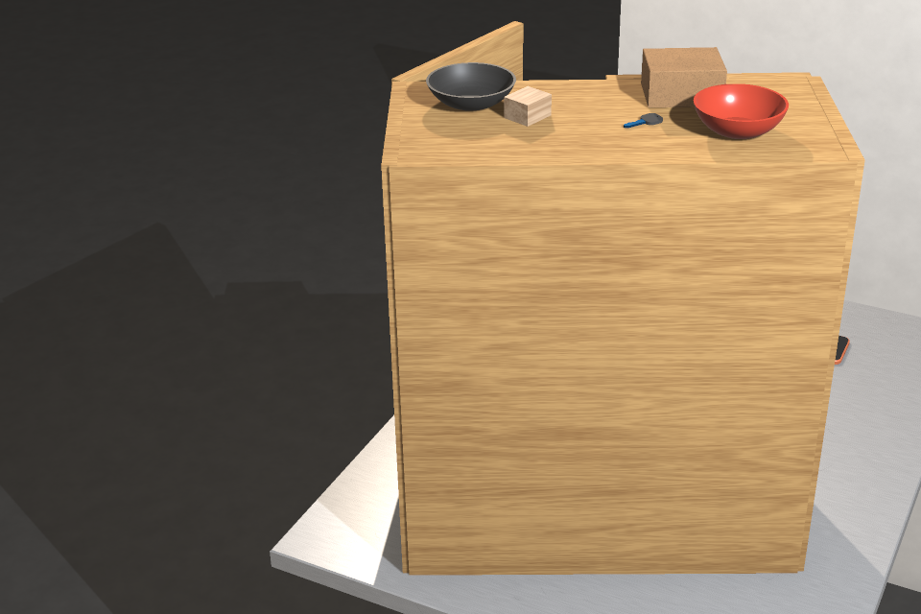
Report the depth value at the block at 528,106. Give it in feet. Leave out the unit.
Answer:
5.0
Which is the more faraway one, the bowl at 471,84 or the point at 380,296?
Answer:
point at 380,296
Is it the point at 67,229 or the box at 679,75 that's closer to the camera?
Answer:
box at 679,75
Calculate the distance from the point at 477,493 to the bowl at 471,84. Give it in feet. Leave out the unit.
Answer:
1.6
How far off is the point at 556,97 from whoever took this picture in feet? Leave out the unit.
Answer:
5.2
How far does the point at 761,488 lie from the point of view of this shot in feet? Leave out the unit.
Answer:
5.5
